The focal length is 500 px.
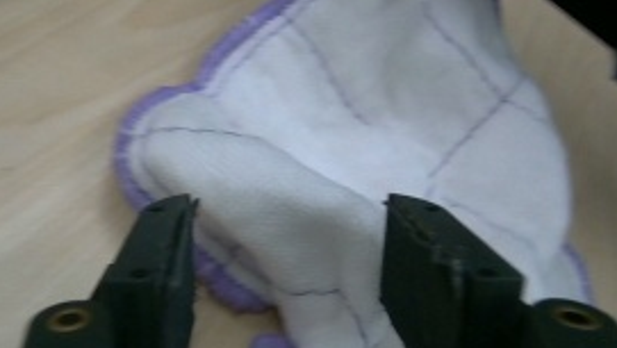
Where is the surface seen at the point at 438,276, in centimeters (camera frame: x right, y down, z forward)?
(2.0, 1.6, 8.1)

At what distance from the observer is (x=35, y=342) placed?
0.058 metres

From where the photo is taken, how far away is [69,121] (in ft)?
0.462

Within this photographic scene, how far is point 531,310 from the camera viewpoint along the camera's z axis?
0.072m

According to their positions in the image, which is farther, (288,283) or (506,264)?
(288,283)

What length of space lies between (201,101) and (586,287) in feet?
0.523

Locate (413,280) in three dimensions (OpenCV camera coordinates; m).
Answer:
(0.018, 0.019, 0.090)

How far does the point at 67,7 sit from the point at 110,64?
27mm

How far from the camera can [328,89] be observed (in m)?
0.179

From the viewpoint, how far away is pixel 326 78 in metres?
0.179

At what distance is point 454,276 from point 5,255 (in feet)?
0.337

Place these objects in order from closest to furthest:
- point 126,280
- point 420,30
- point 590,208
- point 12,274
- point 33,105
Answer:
1. point 126,280
2. point 12,274
3. point 33,105
4. point 420,30
5. point 590,208

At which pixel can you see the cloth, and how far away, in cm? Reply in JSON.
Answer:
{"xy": [360, 153], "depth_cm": 17.6}

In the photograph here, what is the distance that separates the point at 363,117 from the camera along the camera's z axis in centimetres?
18.3

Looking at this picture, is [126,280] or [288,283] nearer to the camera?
[126,280]

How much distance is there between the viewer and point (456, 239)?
0.280 ft

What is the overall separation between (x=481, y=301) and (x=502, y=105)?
0.424ft

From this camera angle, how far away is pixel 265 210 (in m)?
0.106
